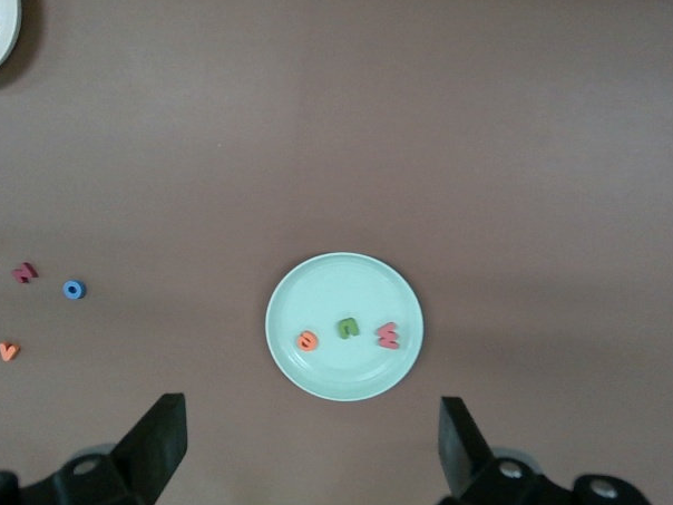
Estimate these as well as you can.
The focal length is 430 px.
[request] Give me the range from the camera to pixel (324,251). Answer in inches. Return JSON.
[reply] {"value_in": 21.7}
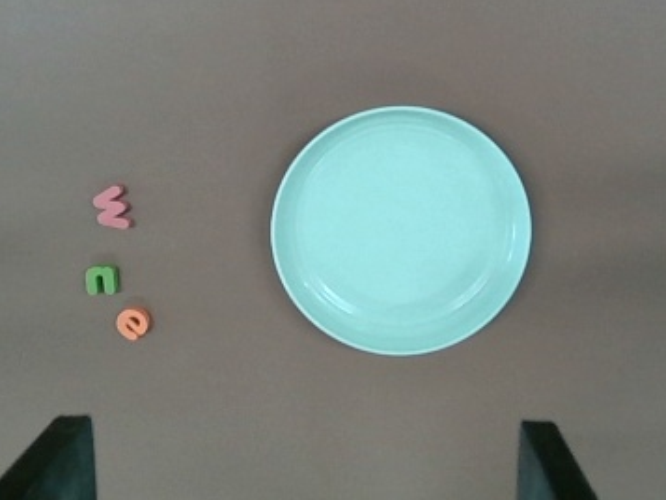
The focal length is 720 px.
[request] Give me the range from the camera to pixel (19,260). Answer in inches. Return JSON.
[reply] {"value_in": 23.6}
